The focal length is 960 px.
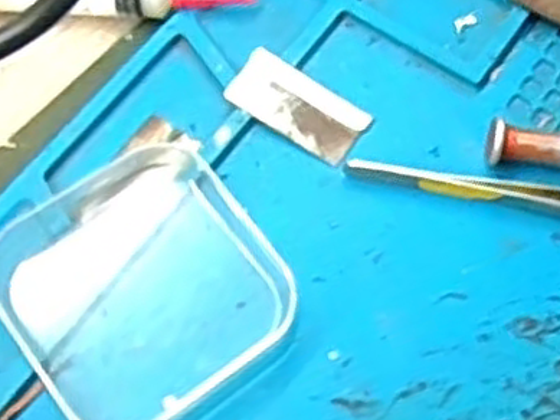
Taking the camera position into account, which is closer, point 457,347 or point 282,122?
point 457,347

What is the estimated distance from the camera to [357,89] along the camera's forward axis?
0.926 ft

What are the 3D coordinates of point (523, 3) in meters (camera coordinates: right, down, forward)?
(0.075, -0.064, 0.287)

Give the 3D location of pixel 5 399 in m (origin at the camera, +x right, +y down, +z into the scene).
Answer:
(-0.067, 0.046, 0.243)

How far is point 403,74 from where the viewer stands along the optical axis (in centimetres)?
28.5

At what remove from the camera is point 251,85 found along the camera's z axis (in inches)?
10.93

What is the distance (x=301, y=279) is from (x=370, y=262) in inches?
0.76

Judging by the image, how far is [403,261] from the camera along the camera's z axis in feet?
0.854

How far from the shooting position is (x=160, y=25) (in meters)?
0.291

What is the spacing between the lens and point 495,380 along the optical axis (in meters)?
0.245

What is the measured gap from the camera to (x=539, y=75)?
285 millimetres

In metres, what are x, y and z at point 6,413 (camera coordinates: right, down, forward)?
(-0.066, 0.049, 0.242)

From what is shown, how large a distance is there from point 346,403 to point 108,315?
6.5 cm

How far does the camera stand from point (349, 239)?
263 millimetres

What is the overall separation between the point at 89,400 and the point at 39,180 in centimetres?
6.4

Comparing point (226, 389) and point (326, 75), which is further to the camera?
point (326, 75)

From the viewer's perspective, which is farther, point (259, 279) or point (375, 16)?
point (375, 16)

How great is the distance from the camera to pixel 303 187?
0.270m

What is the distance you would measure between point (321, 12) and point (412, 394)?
0.391 feet

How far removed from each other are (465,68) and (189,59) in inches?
3.27
